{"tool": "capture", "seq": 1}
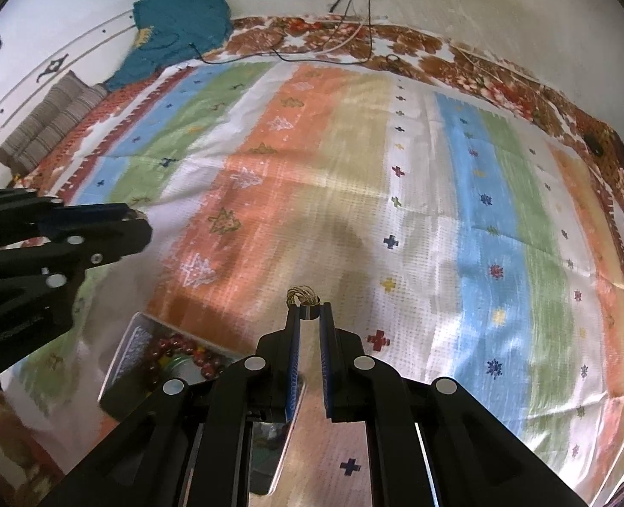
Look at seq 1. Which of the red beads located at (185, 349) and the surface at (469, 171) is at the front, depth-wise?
the red beads located at (185, 349)
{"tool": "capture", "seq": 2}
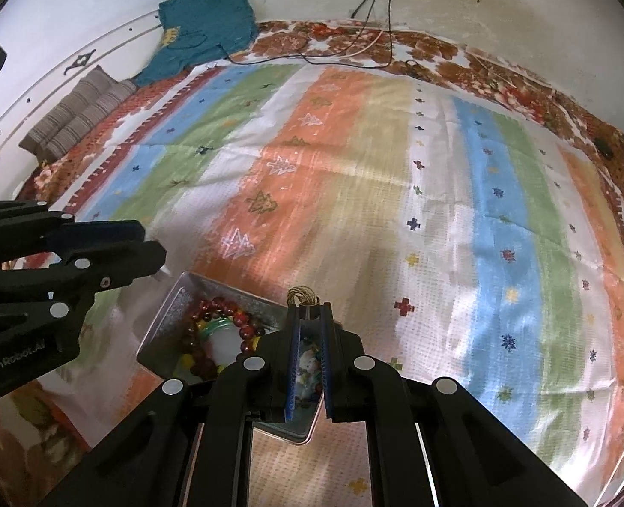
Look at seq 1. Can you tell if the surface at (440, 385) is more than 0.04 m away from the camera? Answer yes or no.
yes
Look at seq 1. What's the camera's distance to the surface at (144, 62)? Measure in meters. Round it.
0.52 m
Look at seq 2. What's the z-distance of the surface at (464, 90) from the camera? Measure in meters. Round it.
0.51 m
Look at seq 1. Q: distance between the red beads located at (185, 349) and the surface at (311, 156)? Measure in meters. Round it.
0.28 m
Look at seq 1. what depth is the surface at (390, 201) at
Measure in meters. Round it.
0.30 m
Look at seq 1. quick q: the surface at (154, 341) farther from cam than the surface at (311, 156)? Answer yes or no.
no
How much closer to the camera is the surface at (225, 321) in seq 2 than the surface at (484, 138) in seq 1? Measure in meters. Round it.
0.16 m
